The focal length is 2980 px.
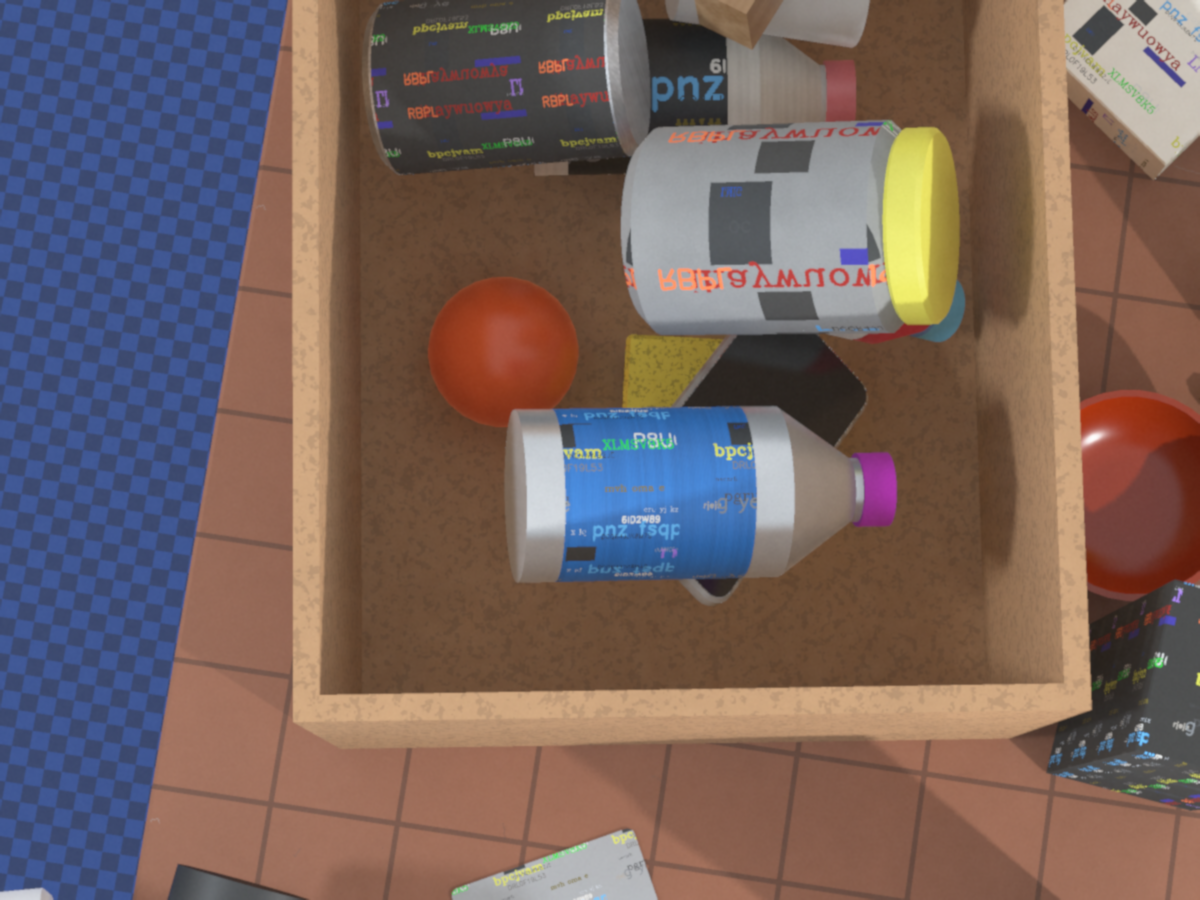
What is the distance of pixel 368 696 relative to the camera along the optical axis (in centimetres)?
111.9

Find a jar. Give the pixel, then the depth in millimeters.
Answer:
[791, 228], 1158 millimeters

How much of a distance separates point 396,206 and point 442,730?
0.286 meters

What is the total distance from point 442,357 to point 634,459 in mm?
170

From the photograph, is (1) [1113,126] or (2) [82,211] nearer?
(1) [1113,126]

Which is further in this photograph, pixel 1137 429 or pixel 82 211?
pixel 82 211

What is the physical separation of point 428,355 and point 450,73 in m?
0.143

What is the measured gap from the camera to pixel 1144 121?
53.09 inches

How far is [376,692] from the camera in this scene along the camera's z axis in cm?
133.6

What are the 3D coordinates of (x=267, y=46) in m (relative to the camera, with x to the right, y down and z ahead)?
(-0.257, -0.312, 2.305)

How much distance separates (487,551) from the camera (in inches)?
52.97

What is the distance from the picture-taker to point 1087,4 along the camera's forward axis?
135.6cm

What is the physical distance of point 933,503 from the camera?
135.0 cm

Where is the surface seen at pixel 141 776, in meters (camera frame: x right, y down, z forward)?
(-0.342, 0.244, 2.223)

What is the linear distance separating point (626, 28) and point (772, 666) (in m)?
0.296

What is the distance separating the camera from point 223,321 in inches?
89.52

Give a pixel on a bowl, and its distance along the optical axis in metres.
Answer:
(1139, 492), 1.350 metres

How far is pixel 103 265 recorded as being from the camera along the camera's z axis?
2280mm
